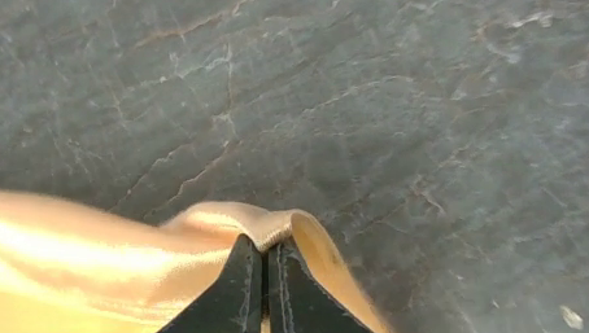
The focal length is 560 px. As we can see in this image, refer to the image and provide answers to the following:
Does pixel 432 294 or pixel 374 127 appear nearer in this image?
pixel 432 294

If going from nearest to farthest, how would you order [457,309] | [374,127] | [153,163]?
[457,309], [374,127], [153,163]

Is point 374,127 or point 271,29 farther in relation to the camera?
point 271,29

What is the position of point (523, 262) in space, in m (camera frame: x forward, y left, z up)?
(0.269, -0.109, -0.046)

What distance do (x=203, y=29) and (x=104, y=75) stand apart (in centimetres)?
6.8

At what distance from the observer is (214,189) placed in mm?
311

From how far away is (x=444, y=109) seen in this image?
0.966ft

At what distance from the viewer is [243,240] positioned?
13.5cm

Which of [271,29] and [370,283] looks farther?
[271,29]

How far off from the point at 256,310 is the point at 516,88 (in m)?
0.238

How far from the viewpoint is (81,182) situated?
33.0cm

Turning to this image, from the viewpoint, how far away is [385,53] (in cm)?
30.9

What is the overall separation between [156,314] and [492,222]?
0.558 ft

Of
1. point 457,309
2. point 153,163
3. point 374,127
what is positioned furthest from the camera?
point 153,163

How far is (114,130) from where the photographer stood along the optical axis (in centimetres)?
33.3

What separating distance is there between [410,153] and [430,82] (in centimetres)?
4.0

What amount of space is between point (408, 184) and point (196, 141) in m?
0.120

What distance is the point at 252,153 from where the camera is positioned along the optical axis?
0.311m

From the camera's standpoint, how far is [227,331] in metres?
0.081

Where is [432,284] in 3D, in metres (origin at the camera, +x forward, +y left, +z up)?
(0.275, -0.067, -0.058)

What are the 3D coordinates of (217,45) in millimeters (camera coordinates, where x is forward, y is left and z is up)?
(332, 46, 71)

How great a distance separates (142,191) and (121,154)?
0.027 m

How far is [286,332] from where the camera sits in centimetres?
8.3
